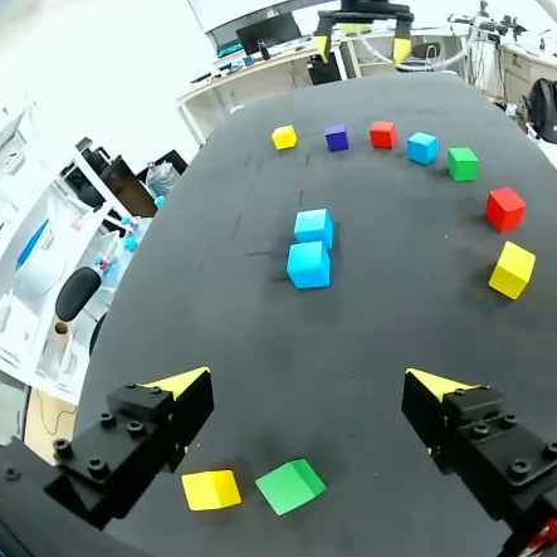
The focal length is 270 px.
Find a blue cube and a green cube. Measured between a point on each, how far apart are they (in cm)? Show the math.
Blue cube: at (309, 260), depth ≈ 22.2 cm
Green cube: at (292, 484), depth ≈ 12.5 cm
Offset in the image plane ≈ 14.1 cm
Depth offset = 22.2 - 12.5 = 9.7 cm
Straight-line distance = √(offset in the image plane² + depth offset²) = √(14.1² + 9.7²) = 17.1 cm
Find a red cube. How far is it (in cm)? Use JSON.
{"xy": [504, 206], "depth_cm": 19.0}
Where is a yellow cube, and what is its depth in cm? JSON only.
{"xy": [511, 277], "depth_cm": 16.1}
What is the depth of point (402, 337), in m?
0.189
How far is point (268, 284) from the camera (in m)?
0.259
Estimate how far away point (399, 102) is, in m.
0.427
